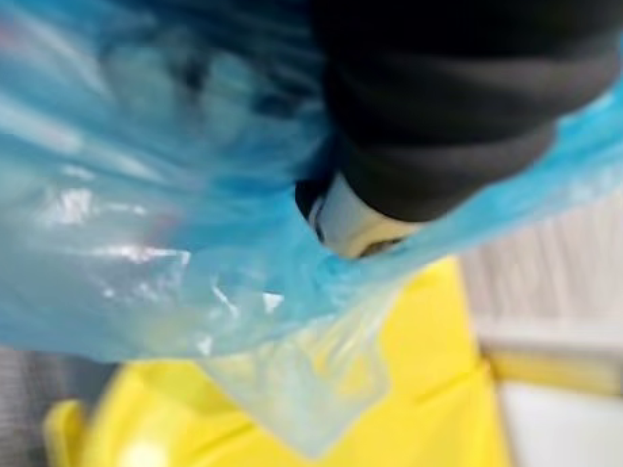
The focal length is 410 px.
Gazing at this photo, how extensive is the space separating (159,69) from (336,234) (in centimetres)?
6.1

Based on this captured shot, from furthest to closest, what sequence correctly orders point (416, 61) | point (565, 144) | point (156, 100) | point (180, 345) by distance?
point (180, 345)
point (156, 100)
point (565, 144)
point (416, 61)

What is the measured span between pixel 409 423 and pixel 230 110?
274mm

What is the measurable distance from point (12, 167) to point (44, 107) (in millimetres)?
19

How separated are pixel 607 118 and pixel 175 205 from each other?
103 millimetres

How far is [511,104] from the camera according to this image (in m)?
0.052

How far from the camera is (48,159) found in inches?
4.22

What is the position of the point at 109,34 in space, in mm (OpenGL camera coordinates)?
(-49, 48, -94)

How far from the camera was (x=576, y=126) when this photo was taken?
0.245 ft

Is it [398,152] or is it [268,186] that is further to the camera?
[268,186]

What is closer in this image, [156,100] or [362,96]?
[362,96]

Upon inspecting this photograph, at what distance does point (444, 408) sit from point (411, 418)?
4.3 centimetres

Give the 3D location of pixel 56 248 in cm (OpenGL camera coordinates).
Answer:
(-7.3, -0.4, -11.2)

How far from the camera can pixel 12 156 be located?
10.5 cm

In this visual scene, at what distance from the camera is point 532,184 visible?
83 millimetres

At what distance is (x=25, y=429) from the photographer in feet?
1.636

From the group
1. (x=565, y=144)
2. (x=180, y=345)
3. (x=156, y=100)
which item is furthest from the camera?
(x=180, y=345)

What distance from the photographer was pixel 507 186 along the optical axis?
0.084 m

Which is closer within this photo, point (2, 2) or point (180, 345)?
point (2, 2)

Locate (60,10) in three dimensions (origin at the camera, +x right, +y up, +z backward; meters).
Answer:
(-0.059, 0.052, -0.089)

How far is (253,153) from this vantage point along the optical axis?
113 mm

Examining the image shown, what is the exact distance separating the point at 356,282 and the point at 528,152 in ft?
0.254

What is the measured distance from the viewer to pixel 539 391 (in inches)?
14.79
